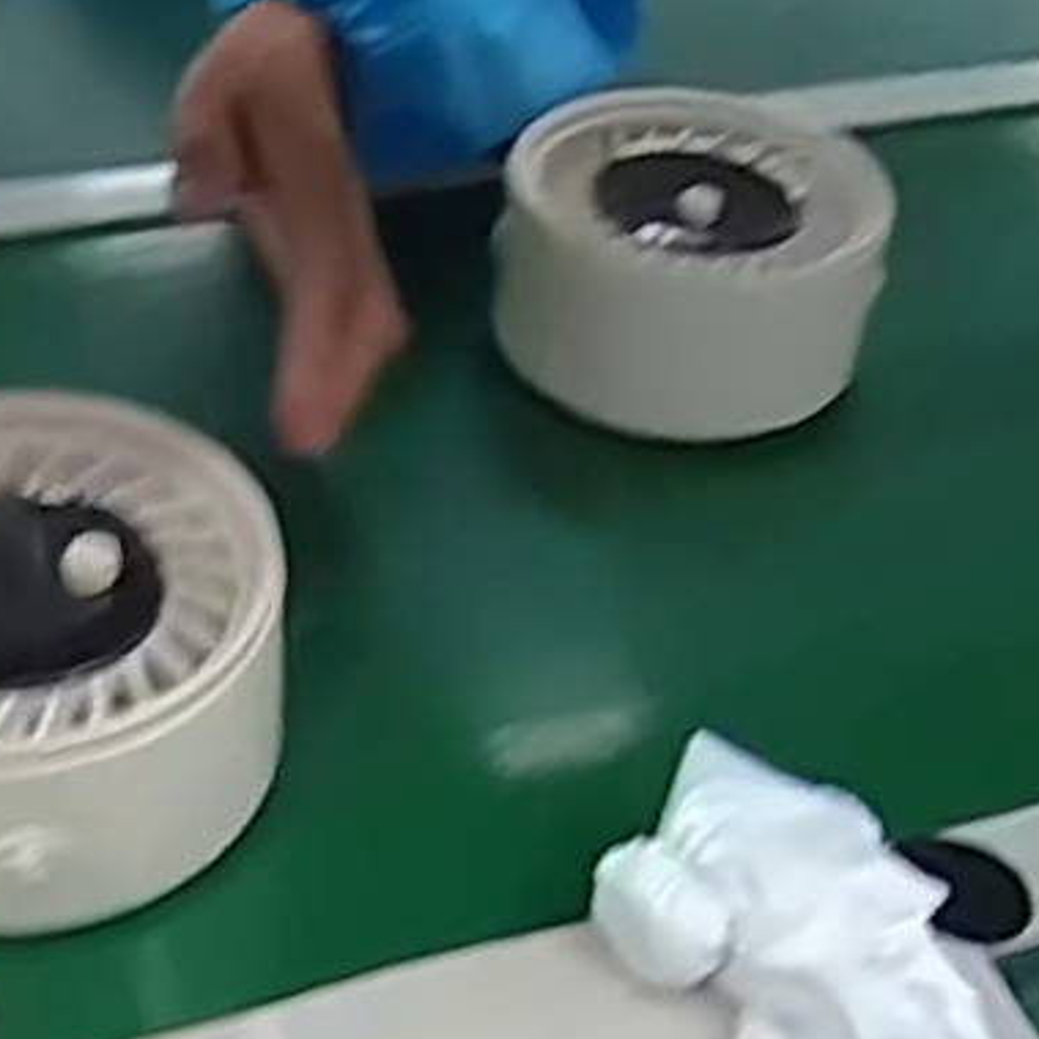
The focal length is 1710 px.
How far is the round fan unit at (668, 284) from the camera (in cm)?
64.5
